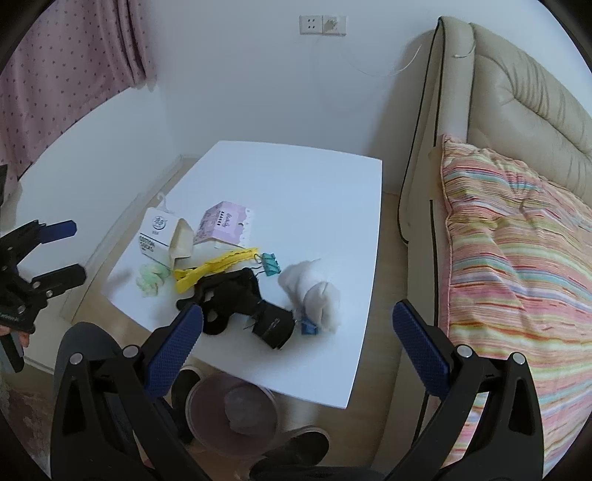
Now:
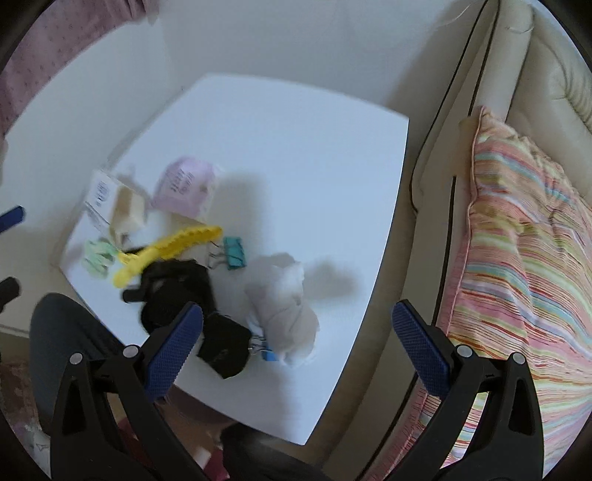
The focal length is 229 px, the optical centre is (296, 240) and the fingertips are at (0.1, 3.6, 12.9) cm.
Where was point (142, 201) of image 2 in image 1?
[190, 235]
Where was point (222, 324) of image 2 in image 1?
[268, 308]
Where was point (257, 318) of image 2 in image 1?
[294, 301]
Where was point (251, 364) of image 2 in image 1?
[293, 337]
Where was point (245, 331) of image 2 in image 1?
[286, 312]
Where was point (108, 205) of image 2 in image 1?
[169, 232]
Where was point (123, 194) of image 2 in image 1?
[179, 225]
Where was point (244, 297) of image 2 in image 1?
[283, 289]
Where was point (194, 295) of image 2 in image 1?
[248, 287]
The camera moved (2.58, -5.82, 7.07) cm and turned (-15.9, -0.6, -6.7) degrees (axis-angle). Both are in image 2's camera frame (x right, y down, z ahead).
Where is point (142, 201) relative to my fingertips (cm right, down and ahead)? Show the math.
Same point in image 1: (190, 235)
Lens distortion: too large to triangulate
Depth ≈ 18.8 cm
Right of the camera ≈ -15.4 cm
Down from the camera ≈ -3.8 cm
Offset = (right, down, depth) − fingertips = (-15.4, -3.8, 18.8) − (0.1, 3.6, 12.9) = (-15.5, -7.4, 5.9) cm
Between the fingers? no
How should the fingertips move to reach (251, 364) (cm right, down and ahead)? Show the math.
Same point in image 1: (293, 337)
Lens distortion: too large to triangulate
Depth ≈ 15.3 cm
Right of the camera ≈ -3.5 cm
Down from the camera ≈ 9.5 cm
Offset = (right, down, depth) − fingertips = (-3.5, 9.5, 15.3) − (0.1, 3.6, 12.9) = (-3.6, 5.9, 2.4) cm
Between the fingers? no
